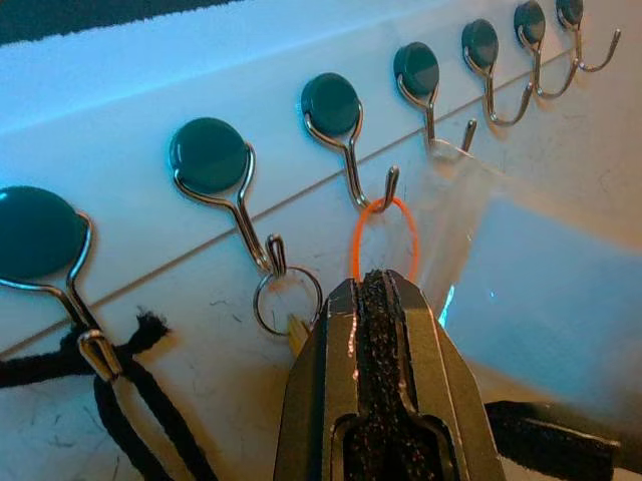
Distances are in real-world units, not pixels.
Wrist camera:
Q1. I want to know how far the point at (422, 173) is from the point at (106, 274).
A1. 4.1 inches

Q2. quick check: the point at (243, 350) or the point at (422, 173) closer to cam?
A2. The point at (243, 350), it seems.

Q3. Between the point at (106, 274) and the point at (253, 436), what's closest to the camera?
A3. It looks like the point at (106, 274) is nearer.

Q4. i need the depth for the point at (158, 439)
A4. Approximately 3.8 inches.

